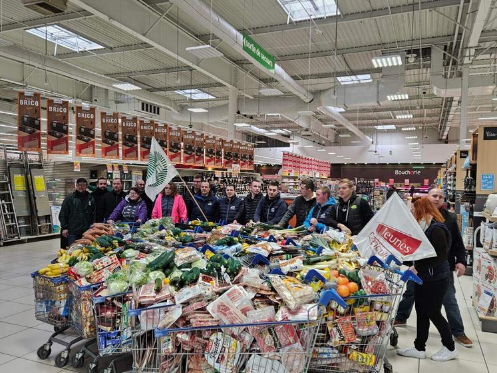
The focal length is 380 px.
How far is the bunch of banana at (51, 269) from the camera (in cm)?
351.0
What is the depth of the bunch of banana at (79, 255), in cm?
374.1
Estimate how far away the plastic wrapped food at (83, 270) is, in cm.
320.7
